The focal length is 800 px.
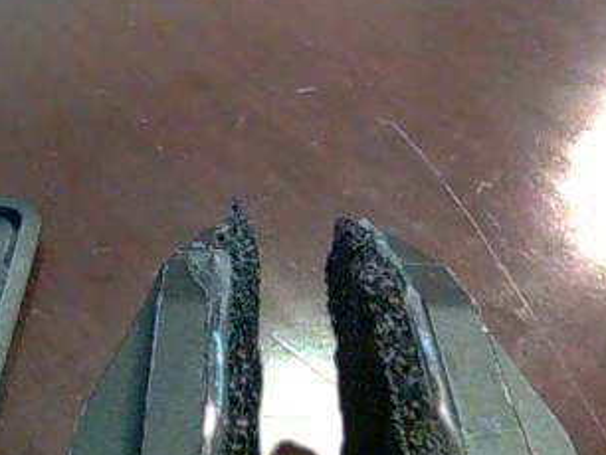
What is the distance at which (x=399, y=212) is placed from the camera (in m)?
0.168

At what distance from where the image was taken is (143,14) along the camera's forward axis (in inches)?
8.16

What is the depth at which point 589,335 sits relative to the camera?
15.3 centimetres

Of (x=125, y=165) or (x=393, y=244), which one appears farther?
(x=125, y=165)

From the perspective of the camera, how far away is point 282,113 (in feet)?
0.610

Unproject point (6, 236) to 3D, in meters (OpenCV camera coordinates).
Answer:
(-0.055, 0.002, 0.145)

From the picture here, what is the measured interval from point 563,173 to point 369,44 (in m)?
0.060

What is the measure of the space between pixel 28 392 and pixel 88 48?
0.099 m

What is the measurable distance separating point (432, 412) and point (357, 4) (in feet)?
0.558

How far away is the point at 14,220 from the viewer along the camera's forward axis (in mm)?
146

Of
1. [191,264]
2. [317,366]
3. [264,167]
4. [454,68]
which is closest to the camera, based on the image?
[191,264]

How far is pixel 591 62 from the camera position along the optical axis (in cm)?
22.3

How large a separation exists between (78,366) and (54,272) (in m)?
0.021

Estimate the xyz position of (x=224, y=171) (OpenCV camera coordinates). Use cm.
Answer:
(-1.7, -1.2, 16.8)

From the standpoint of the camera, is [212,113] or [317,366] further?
[212,113]

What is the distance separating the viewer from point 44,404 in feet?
0.404

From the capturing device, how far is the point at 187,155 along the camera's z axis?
17.0 centimetres

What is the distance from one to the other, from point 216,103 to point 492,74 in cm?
7.4

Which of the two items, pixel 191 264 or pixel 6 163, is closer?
pixel 191 264

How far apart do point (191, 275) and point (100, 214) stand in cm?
7.1

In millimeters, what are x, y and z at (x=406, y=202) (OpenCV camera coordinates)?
(21, -5, 171)

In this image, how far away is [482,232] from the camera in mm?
168

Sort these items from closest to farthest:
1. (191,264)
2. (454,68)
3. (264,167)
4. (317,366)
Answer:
(191,264) < (317,366) < (264,167) < (454,68)
